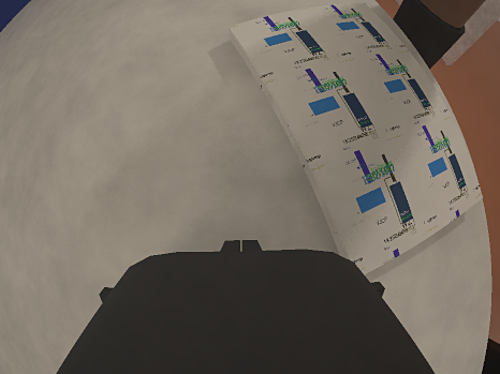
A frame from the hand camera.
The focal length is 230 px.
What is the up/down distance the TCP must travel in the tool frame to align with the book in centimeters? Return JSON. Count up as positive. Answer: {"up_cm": 7.3}
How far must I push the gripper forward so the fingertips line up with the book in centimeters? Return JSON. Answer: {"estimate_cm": 3.2}
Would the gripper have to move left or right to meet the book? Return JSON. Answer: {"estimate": "right"}
